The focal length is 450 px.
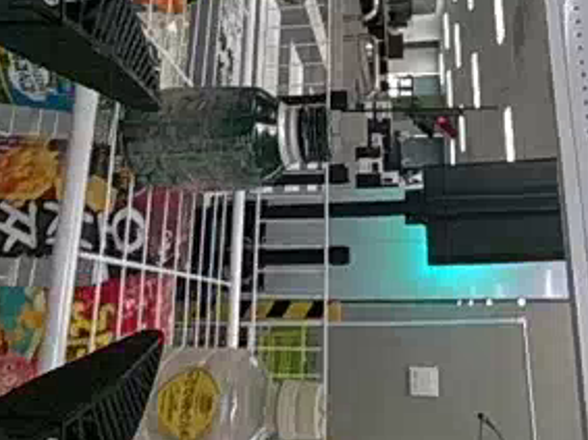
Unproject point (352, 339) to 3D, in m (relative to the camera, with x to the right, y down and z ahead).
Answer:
(0.270, 0.547, 2.054)

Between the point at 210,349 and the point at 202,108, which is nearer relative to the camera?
the point at 210,349

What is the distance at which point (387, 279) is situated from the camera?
6.876ft

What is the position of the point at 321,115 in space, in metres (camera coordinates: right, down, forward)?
(0.018, -0.066, 0.285)

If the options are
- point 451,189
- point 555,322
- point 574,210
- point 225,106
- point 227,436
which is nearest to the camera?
point 227,436

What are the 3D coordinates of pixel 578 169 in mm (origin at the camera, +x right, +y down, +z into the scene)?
(288, -52, 428)

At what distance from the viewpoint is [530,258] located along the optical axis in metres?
1.38

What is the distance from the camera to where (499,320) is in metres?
1.89

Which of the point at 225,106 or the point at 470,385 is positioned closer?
the point at 225,106

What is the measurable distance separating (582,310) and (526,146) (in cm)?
544.0

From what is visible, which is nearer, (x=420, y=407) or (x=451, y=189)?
(x=451, y=189)

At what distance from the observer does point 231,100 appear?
292 mm

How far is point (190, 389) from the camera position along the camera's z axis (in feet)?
0.78

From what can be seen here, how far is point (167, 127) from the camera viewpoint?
0.968ft

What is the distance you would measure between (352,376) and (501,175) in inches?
44.77

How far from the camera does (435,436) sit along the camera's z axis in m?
1.86

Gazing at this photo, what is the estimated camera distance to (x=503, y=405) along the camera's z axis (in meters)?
1.82

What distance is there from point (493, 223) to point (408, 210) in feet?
0.88

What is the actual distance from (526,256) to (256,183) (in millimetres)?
1329

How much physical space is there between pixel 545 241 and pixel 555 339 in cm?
79.2

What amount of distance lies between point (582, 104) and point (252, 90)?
0.36 meters

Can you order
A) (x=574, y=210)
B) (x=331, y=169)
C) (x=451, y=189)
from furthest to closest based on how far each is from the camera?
(x=331, y=169), (x=451, y=189), (x=574, y=210)

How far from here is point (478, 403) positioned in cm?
185.1
